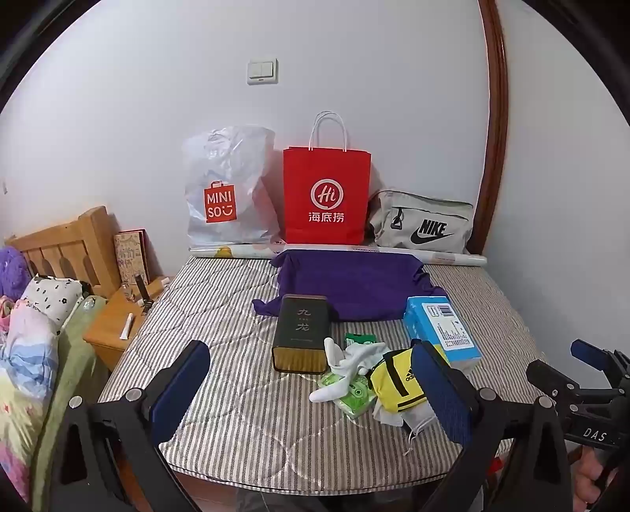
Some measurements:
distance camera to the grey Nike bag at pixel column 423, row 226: 25 inches
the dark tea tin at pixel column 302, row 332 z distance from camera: 13 inches
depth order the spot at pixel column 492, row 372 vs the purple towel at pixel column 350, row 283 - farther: the purple towel at pixel column 350, row 283
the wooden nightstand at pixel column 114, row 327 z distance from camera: 23 inches
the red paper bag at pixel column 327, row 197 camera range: 24 inches
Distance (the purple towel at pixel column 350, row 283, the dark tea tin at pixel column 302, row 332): 9 inches
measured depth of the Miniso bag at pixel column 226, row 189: 21 inches
